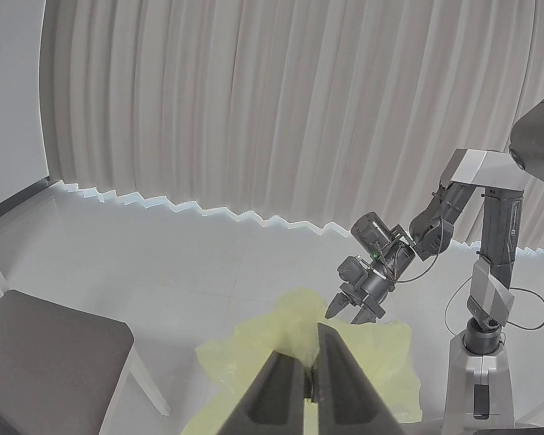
If I'm looking through this camera, how far away is point [110, 183]? I need it in feet.

5.4

Who is nearer to the camera, point [210, 266] or point [435, 373]?

point [435, 373]

I'd like the distance from the camera to point [277, 245]. I need it in feet.

4.7

What depth would a depth sensor at the camera report for point [263, 284]? I need it in feet.

3.8

Estimate the true distance between point [110, 183] and point [263, 284]. I need it in feet.

4.5

How far does point [87, 130] lie from the point of view of this shot? I need it in feet.

4.8

